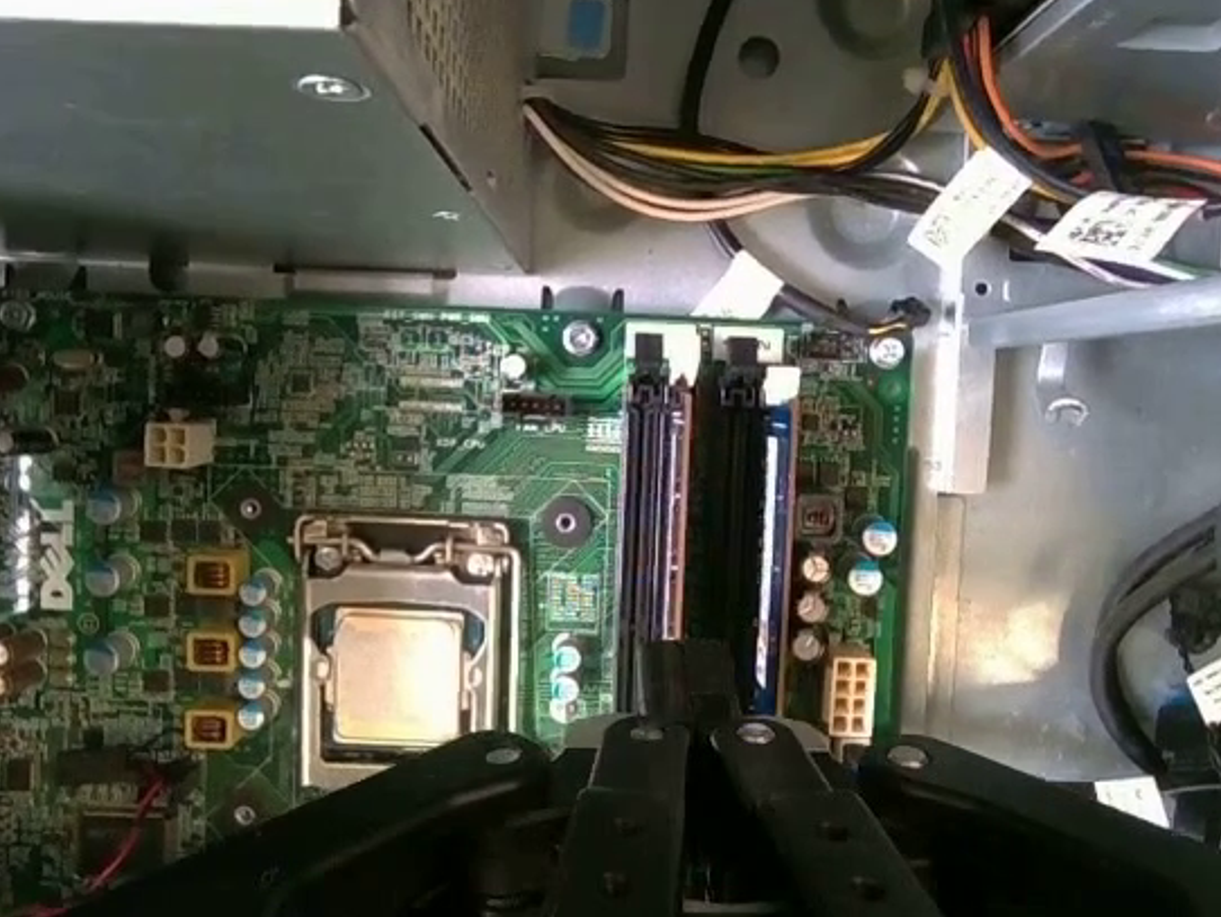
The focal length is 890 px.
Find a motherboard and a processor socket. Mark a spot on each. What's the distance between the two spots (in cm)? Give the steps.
Motherboard: at (230, 555), depth: about 20.6 cm
Processor socket: at (411, 600), depth: about 20.7 cm
Difference across the image: about 4.3 cm
Depth difference = 20.7 - 20.6 = 0.1 cm
Straight-line distance = sqrt(difference across the image^2 + depth difference^2) = sqrt(4.3^2 + 0.1^2) = 4.3 cm
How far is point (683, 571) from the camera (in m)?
0.20
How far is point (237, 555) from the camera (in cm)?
20.8
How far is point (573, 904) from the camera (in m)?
0.08
